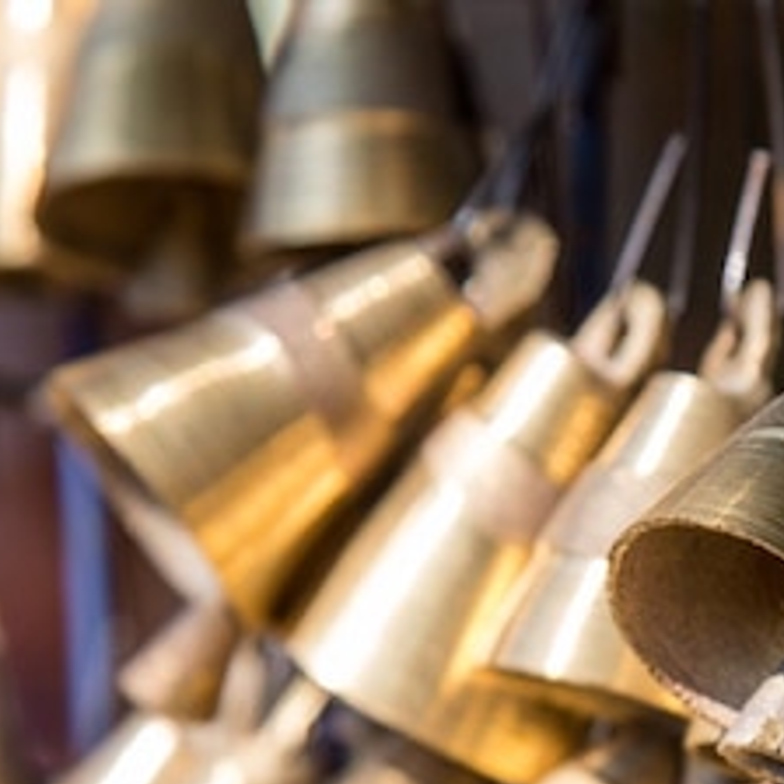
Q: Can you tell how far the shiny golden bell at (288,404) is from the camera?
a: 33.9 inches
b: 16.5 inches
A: a
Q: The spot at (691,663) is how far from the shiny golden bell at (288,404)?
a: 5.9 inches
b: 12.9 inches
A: a
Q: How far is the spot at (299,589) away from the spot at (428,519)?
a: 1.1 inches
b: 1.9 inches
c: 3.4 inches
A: b
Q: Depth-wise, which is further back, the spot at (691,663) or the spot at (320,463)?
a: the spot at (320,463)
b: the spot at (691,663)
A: a
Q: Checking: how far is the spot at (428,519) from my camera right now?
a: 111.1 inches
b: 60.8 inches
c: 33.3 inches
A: c
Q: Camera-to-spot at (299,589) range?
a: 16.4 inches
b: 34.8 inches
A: b
